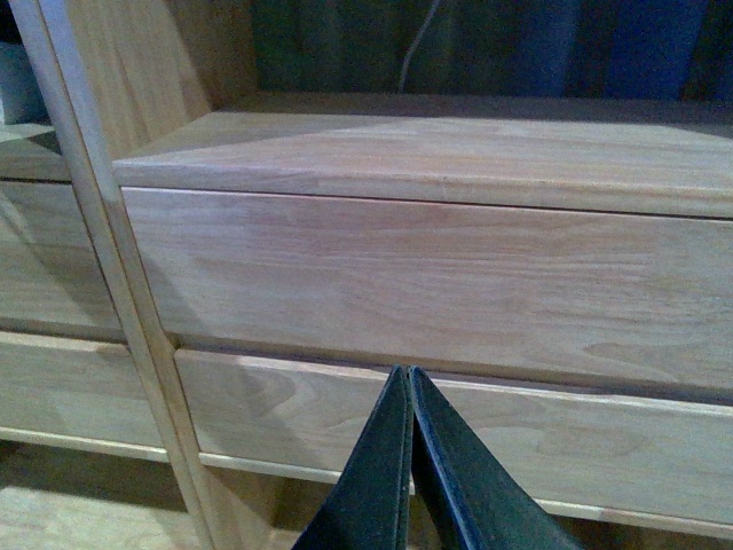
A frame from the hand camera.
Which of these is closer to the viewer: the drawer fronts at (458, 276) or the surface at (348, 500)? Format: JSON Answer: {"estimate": "surface at (348, 500)"}
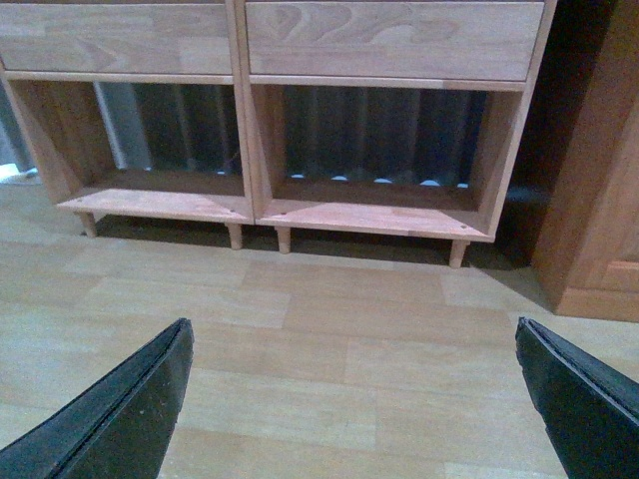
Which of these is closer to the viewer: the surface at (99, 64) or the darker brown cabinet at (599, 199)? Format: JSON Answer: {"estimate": "darker brown cabinet at (599, 199)"}
